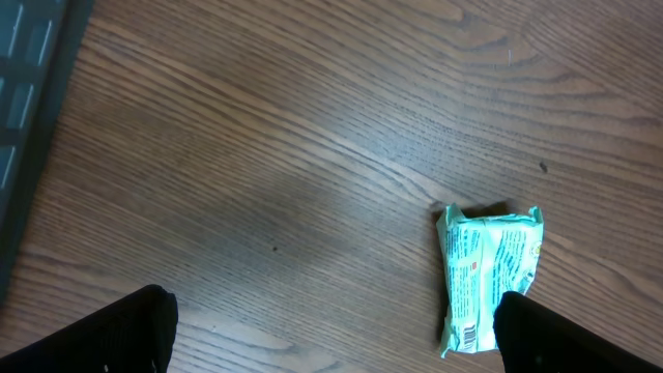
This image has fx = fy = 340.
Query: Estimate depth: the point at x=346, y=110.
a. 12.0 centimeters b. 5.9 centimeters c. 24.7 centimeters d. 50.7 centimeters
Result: c.
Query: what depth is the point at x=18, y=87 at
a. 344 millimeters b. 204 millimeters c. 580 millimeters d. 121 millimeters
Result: b.
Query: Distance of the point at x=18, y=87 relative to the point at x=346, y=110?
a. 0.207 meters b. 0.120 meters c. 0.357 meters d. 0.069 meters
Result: a.
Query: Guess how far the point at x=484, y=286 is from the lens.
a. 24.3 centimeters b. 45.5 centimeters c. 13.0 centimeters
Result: a.
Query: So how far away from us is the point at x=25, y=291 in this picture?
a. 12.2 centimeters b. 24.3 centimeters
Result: b.
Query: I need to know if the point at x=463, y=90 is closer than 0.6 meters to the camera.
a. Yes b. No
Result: a.
